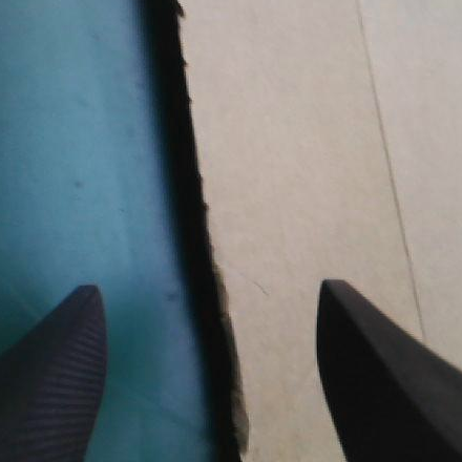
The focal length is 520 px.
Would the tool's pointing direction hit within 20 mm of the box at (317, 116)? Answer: no
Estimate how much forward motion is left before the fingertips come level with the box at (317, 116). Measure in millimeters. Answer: Around 120 mm to go.
